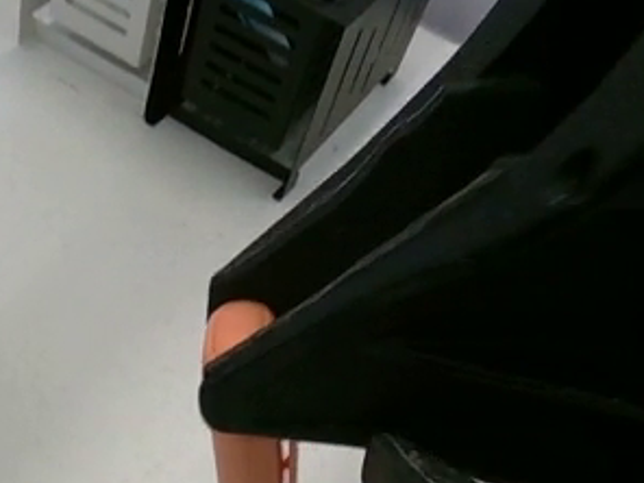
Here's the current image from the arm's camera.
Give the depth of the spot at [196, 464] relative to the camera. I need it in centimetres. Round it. roughly 41 cm
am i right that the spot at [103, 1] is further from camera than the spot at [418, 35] nope
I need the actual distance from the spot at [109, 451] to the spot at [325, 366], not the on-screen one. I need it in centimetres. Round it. roughly 29 cm
